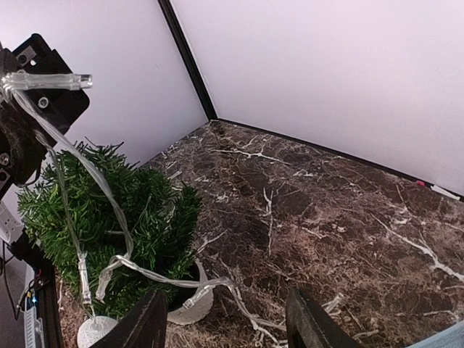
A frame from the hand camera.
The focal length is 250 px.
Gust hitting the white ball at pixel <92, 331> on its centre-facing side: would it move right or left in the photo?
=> left
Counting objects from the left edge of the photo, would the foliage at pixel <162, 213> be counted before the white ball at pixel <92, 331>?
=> no
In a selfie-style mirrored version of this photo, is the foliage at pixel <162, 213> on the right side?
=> yes
